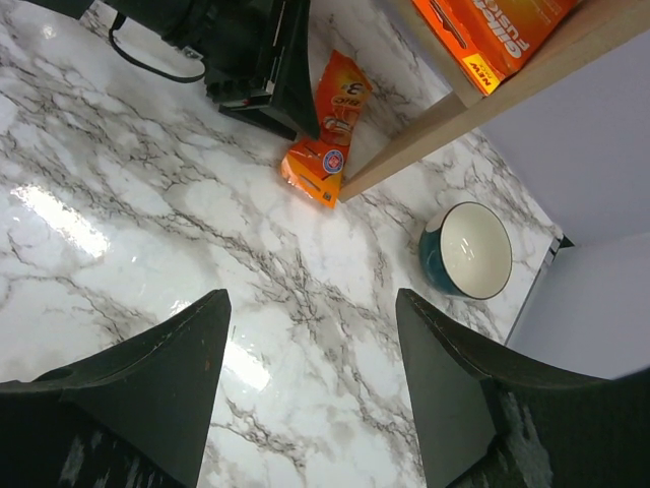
> how far till the fingertips are even with the narrow orange pack at x=312, y=165
Approx. 25.4 centimetres.
